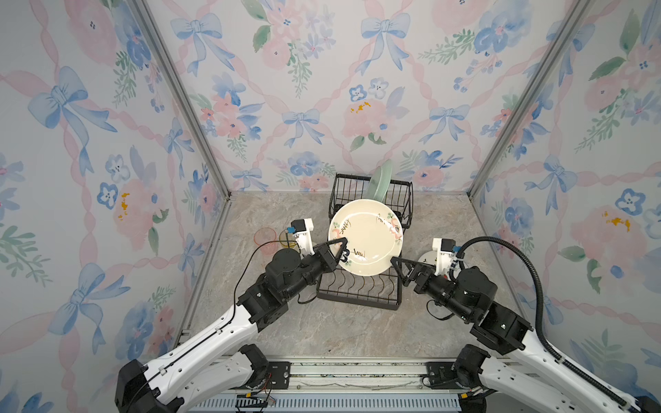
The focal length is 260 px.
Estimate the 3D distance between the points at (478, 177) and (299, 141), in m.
0.83
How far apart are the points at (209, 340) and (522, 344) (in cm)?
57.7
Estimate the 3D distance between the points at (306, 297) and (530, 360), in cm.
63.2
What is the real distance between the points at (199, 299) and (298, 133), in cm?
72.5
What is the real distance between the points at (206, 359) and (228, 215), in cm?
81.1
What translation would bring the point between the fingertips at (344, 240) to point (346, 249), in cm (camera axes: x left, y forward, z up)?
-0.6, -0.7, -2.4
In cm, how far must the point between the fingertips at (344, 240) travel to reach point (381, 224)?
10.7
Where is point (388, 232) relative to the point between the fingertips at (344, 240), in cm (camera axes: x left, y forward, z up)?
-11.9, 1.1, 2.0
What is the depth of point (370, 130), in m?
1.02
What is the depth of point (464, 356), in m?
0.68
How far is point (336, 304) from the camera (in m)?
0.90
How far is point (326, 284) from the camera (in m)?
0.93
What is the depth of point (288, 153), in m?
1.10
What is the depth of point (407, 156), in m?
1.12
